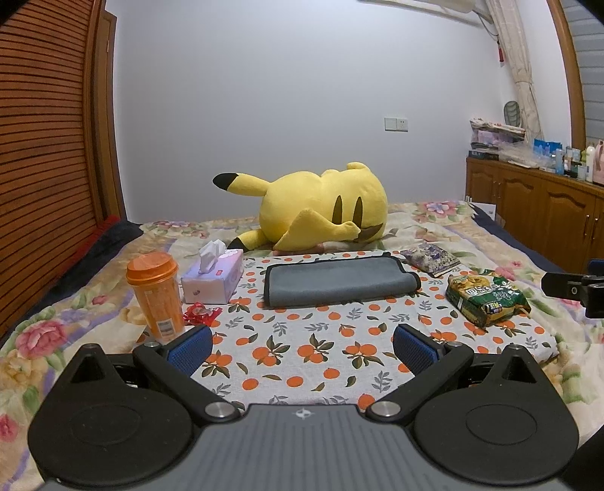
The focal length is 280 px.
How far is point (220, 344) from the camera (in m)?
0.41
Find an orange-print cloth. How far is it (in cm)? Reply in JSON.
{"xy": [302, 340], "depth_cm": 41.3}
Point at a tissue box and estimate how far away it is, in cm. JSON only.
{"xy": [213, 278], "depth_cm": 50.1}
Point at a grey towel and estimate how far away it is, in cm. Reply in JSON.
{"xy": [338, 281], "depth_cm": 54.9}
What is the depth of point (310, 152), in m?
1.75
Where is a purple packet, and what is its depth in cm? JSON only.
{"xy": [430, 259], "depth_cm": 60.8}
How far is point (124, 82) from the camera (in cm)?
140.6
